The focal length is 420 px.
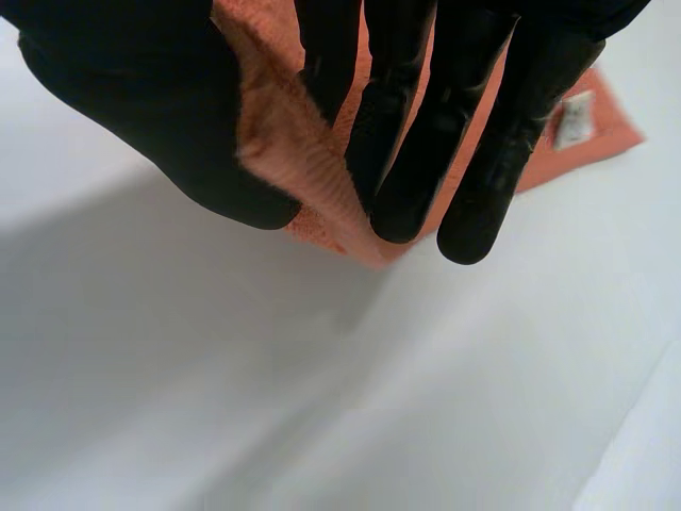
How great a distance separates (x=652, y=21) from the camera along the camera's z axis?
44.9 cm

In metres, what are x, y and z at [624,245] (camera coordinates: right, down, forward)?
(0.210, -0.005, 0.304)

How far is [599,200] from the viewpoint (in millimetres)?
304

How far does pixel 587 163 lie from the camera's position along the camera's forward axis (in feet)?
1.010

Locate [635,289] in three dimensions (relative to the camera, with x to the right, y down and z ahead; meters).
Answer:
(0.216, 0.027, 0.300)

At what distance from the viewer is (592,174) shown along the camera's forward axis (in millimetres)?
306

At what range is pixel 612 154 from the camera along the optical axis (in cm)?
32.0

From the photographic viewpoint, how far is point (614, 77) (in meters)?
0.364

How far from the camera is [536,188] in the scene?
27.9 centimetres

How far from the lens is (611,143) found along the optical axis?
1.072 feet

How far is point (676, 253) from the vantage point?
1.075 ft
